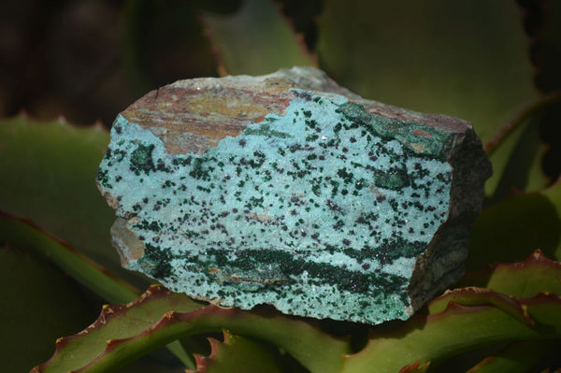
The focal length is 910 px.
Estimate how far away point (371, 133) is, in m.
0.246
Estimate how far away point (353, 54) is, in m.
0.335
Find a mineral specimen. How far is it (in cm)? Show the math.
Location: (294, 196)
Endpoints: (100, 171), (473, 216)
Apparent span = √((473 − 100)² + (216 − 171)²) = 376 px
Physical span ≈ 10.3 cm
Distance = focal length × physical span ÷ apparent span = 910 × 10.3 ÷ 376 = 24.9 cm
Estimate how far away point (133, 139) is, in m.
0.256
